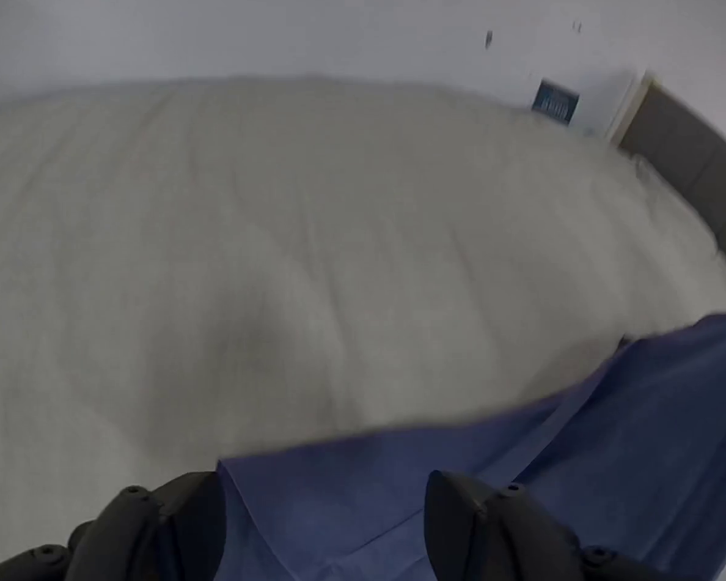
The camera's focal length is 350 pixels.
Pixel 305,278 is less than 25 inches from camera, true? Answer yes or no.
Yes.
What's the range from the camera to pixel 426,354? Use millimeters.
252 millimeters.
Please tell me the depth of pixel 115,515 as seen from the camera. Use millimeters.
57 millimeters.
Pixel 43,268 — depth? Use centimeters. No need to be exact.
22 centimeters.
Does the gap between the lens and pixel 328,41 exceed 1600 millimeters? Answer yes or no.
No.
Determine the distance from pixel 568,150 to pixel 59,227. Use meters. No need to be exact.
0.94 meters.
